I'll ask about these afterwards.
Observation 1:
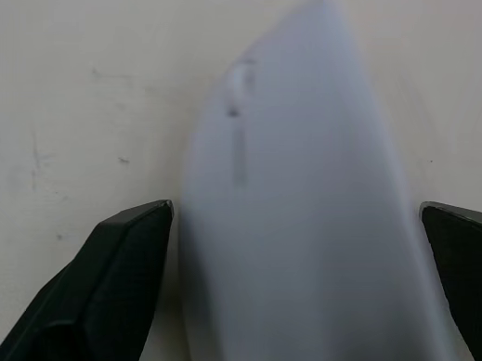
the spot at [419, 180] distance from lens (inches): 4.3
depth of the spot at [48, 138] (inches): 4.7
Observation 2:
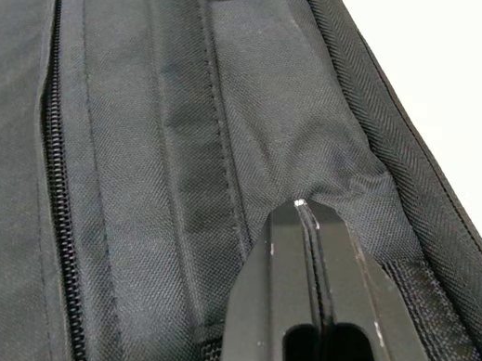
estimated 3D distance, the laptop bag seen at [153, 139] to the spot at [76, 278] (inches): 1.6
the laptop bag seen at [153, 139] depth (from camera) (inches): 4.2
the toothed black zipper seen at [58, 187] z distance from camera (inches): 4.1
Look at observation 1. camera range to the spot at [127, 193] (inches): 4.3
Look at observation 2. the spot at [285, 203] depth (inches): 3.2
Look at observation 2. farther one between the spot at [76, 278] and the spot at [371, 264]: spot at [76, 278]
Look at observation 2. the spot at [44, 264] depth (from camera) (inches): 3.9
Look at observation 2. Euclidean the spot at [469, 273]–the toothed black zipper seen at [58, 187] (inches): 4.2
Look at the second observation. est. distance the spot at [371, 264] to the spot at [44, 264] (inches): 3.3
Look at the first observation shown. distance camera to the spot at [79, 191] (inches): 4.4
